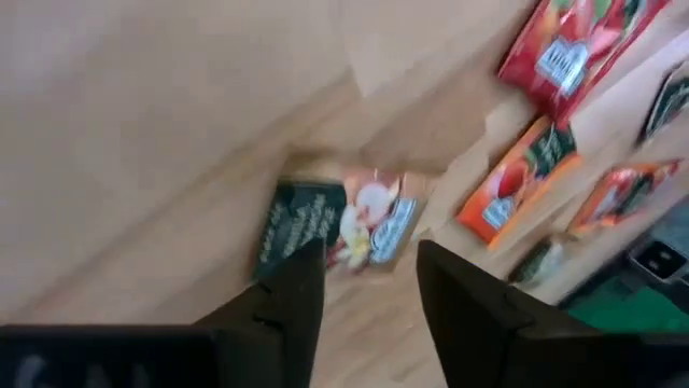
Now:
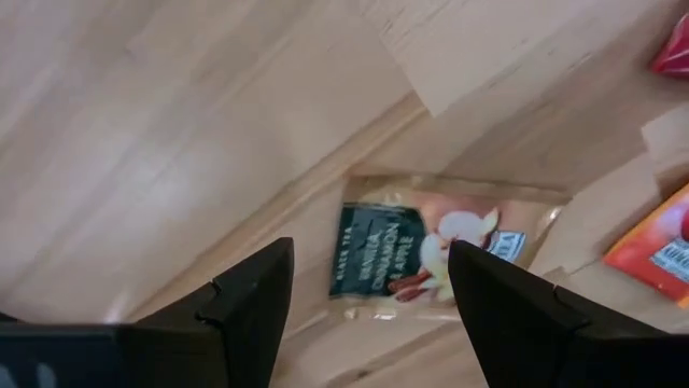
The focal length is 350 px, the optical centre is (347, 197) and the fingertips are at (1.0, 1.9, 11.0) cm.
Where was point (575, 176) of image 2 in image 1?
[448, 151]
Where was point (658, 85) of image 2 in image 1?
[497, 86]
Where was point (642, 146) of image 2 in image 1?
[484, 130]
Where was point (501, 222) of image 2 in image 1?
[401, 192]
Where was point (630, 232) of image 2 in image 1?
[472, 196]
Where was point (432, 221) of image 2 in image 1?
[351, 194]
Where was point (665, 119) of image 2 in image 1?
[497, 111]
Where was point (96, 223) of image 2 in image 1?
out of view
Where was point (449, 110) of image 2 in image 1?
[376, 93]
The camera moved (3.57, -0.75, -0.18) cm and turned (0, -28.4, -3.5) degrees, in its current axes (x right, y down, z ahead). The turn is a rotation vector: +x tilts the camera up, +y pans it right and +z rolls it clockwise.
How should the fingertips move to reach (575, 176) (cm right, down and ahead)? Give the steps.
Same point in image 1: (448, 151)
Lens distortion: small
Without the rotation = (448, 151) rotated by (0, 28.4, 3.5) degrees = (695, 150)
Shift in x = 695 - 575 = 120 px
Pixels from centre = 695 - 347 = 348 px
Depth = (focal length * move right - pixels from centre * move ahead) / shift = (350 * 3.57 - 348 * (-0.18)) / 120 = (1249.5 - (-62.64)) / 120 = 1312.14 / 120 = 10.9 cm
Right of the camera = (x - centre x) * depth / focal length = (575 - 347) * 10.9 / 350 = 7.1 cm
Down from the camera = (y - centre y) * depth / focal length = (176 - 197) * 10.9 / 350 = -0.7 cm
Offset = (right, down, depth) - fingertips = (7.1, -0.7, 10.9) - (1.0, 1.9, 11.0) = (6.1, -2.6, -0.1) cm
Between the fingers? no
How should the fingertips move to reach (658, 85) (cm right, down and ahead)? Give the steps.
Same point in image 1: (497, 86)
Lens distortion: small
Without the rotation = (497, 86) rotated by (0, 28.4, 3.5) degrees = (801, 53)
Shift in x = 801 - 658 = 143 px
Pixels from centre = 801 - 347 = 454 px
Depth = (focal length * move right - pixels from centre * move ahead) / shift = (350 * 3.57 - 454 * (-0.18)) / 143 = (1249.5 - (-81.72)) / 143 = 1331.22 / 143 = 9.3 cm
Right of the camera = (x - centre x) * depth / focal length = (658 - 347) * 9.3 / 350 = 8.3 cm
Down from the camera = (y - centre y) * depth / focal length = (85 - 197) * 9.3 / 350 = -3.0 cm
Offset = (right, down, depth) - fingertips = (8.3, -3.0, 9.3) - (1.0, 1.9, 11.0) = (7.3, -4.9, -1.7) cm
Between the fingers? no
